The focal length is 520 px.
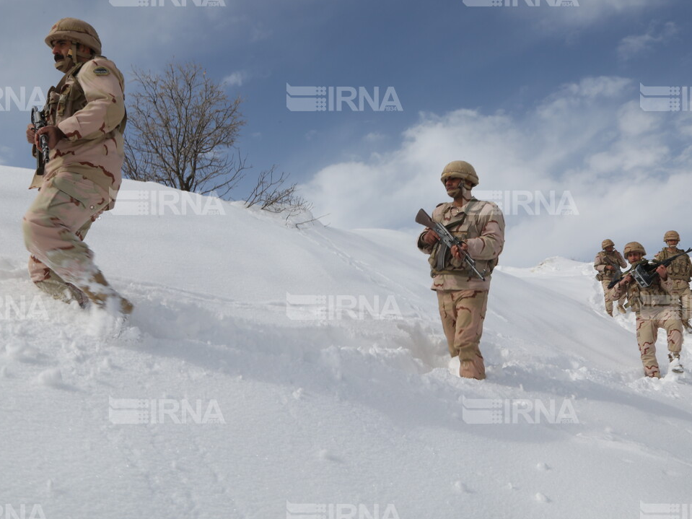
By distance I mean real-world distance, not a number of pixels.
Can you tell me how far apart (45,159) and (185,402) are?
1559mm

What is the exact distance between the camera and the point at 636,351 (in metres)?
7.98

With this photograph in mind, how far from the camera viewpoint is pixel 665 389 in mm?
4899

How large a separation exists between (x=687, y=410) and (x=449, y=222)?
2.53 m

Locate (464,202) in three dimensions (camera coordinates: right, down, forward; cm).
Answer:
(88, -42, 393)

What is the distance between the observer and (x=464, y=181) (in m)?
3.87

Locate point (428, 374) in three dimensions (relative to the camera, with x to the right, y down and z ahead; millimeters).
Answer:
(519, 731, 3305)

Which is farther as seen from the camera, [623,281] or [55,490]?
[623,281]

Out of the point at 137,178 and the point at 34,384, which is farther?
the point at 137,178

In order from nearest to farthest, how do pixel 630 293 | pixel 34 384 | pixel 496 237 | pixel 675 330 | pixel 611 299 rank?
pixel 34 384 < pixel 496 237 < pixel 675 330 < pixel 630 293 < pixel 611 299

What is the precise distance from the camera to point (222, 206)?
782 cm

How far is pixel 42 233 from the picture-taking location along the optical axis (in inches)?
96.1

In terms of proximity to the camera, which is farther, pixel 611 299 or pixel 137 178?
pixel 137 178

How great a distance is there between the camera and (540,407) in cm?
315

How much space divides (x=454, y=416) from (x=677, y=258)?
6.96m

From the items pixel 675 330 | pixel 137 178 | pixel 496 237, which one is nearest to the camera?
pixel 496 237

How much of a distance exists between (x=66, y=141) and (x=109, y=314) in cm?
89

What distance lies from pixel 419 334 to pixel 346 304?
29.2 inches

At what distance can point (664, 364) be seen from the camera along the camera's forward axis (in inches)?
283

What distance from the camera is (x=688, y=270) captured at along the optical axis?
865 centimetres

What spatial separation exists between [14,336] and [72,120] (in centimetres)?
105

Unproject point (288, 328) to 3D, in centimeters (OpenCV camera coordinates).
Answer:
(-39, 47, 355)

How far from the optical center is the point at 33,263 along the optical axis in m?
2.87
